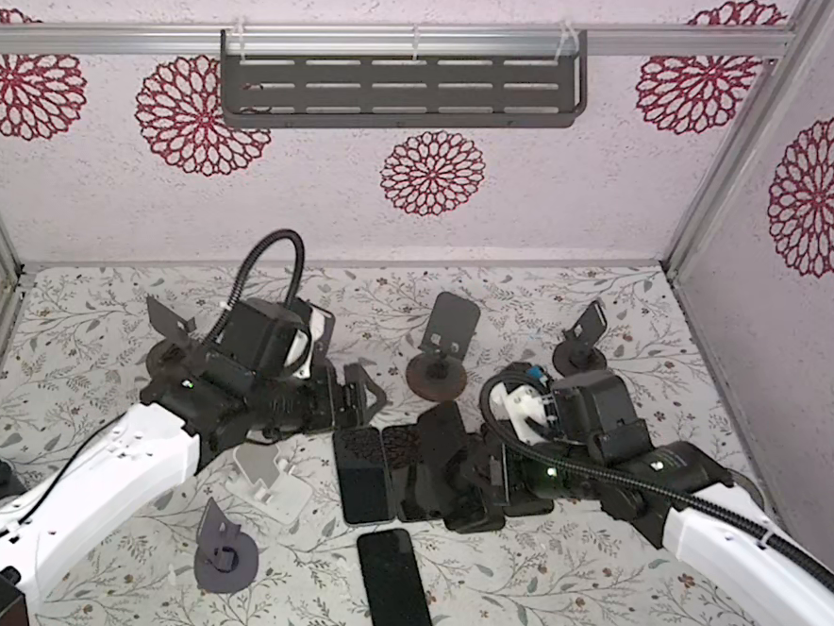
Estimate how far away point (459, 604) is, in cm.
86.0
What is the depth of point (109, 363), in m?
1.11
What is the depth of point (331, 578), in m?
0.89
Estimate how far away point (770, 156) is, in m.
1.04
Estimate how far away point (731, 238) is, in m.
1.14
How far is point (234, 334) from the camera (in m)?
0.63
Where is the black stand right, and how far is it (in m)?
(592, 321), 1.035 m
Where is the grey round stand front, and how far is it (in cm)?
(226, 557), 84.9 cm
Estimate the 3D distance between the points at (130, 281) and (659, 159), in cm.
90.1
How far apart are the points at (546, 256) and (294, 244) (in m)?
0.74
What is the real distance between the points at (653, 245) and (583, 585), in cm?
65.7
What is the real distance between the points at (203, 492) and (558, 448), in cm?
49.3
